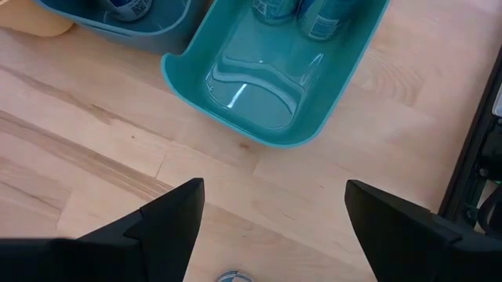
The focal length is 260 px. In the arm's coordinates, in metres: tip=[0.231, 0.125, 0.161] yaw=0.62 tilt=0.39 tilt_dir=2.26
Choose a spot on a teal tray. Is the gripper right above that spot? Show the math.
Teal tray: pixel (259, 87)
Going straight down, the gripper lands at: (266, 164)
Gap right in the picture ≈ -0.008 m
Gap up in the picture ≈ 0.085 m
Picture right, in the arm's axes = (cos(yaw), sin(yaw)) = (cos(0.62), sin(0.62)) = (0.814, 0.581)
Picture up, in the arm's axes = (-sin(yaw), cos(yaw)) = (-0.581, 0.814)
Move = gap right × picture right + gap up × picture up = -0.008 × (0.814, 0.581) + 0.085 × (-0.581, 0.814) = (-0.056, 0.065) m
New position = tip + move = (0.231, 0.125) + (-0.056, 0.065) = (0.175, 0.190) m
Length of the move = √((-0.056)² + 0.065²) = 0.086 m
Lined up (within 0.02 m)? 0.086 ≥ 0.02, so no
